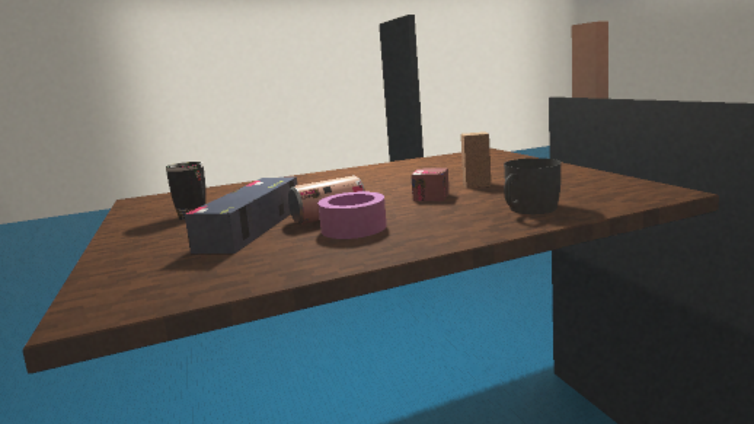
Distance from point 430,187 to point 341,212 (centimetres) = 24 cm
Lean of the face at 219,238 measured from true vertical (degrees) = 0 degrees
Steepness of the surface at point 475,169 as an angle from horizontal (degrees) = 90 degrees
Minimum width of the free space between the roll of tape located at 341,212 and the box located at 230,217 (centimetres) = 9 cm
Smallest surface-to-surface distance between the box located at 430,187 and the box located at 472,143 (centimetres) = 5 cm
